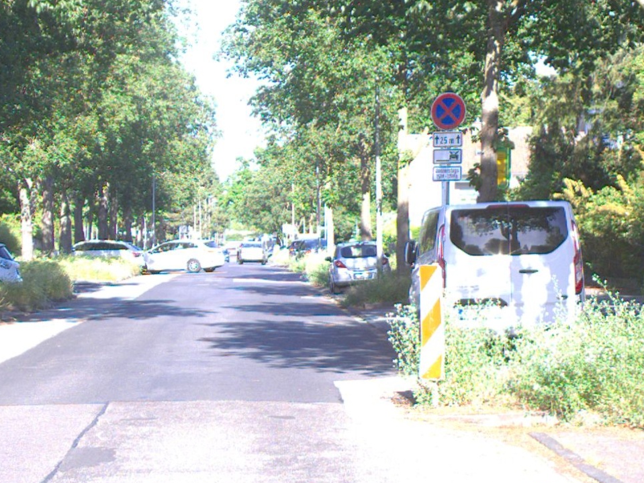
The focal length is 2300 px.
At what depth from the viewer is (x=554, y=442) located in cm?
1819

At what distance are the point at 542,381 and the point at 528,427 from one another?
431 millimetres

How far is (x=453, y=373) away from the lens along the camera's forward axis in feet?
67.3

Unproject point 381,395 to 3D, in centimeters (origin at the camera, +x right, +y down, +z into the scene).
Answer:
(59, 151, 2287)

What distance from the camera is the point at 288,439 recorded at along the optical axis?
1779 centimetres

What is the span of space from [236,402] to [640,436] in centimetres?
466

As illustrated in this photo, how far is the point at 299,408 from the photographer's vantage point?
69.4 feet

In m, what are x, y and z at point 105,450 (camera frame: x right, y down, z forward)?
(-1.61, 1.54, 17.06)

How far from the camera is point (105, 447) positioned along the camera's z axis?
17.3 metres

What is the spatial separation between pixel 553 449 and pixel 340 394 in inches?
203

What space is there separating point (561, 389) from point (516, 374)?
5.93 ft

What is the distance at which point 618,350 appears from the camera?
18748 mm

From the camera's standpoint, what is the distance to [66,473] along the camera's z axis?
1558 centimetres

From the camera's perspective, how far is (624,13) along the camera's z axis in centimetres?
3561

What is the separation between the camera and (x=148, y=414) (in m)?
20.5

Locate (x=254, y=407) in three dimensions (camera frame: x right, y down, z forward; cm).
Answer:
(-62, 151, 2109)
